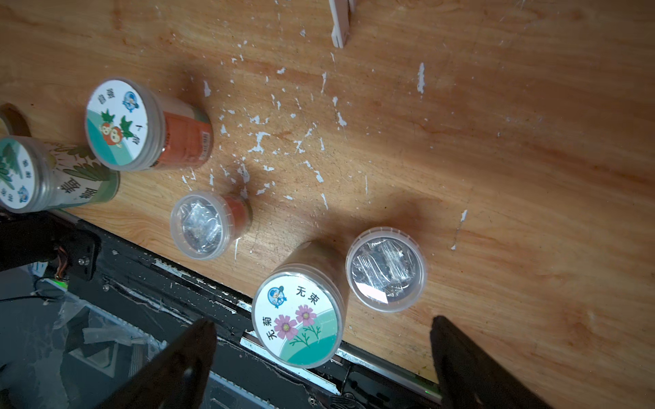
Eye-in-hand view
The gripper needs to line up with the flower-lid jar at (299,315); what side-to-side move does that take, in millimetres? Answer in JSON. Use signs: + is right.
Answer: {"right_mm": -20}
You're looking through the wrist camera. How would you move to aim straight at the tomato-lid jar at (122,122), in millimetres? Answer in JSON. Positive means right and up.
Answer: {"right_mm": -192, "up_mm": 51}
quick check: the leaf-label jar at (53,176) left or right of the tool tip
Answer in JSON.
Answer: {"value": "left"}
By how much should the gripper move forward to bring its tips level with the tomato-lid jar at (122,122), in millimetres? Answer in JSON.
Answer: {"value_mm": 164}
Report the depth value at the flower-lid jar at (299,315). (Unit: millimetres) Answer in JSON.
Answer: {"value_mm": 197}
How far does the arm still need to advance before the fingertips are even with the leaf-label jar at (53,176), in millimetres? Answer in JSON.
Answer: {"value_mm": 184}
